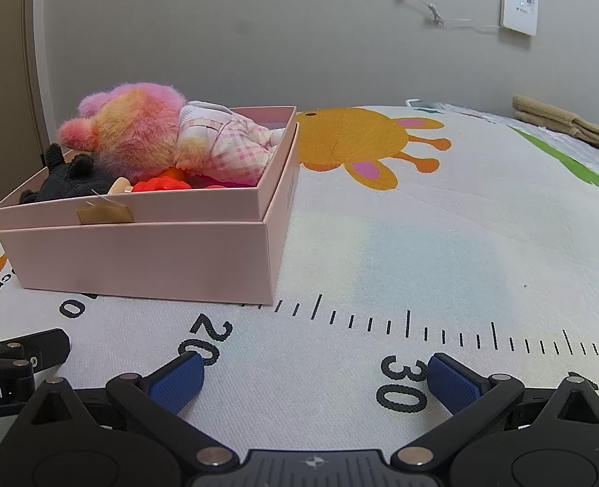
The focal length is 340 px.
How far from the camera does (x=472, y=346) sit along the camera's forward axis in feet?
0.521

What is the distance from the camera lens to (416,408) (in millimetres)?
132

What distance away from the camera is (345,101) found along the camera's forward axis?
107.5 cm

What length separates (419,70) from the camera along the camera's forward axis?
96.8 cm

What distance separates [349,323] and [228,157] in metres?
0.134

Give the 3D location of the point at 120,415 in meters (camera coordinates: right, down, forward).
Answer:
(-0.047, 0.043, 0.072)

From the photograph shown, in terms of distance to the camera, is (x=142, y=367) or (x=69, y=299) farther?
(x=69, y=299)

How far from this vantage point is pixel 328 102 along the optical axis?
1.086 meters

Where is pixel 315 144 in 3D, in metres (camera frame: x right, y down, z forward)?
(0.017, -0.114, 0.386)

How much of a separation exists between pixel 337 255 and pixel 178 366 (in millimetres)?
143

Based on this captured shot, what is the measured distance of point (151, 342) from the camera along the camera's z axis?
0.530ft

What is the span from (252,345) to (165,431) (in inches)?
4.21

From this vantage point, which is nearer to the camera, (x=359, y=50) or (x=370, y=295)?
(x=370, y=295)

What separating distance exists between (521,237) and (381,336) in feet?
0.551

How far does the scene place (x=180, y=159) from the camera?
0.217 m

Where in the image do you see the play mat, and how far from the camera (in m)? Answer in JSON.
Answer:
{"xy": [424, 240], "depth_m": 0.242}

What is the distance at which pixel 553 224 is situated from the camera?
251 mm

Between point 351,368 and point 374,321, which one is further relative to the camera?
point 374,321
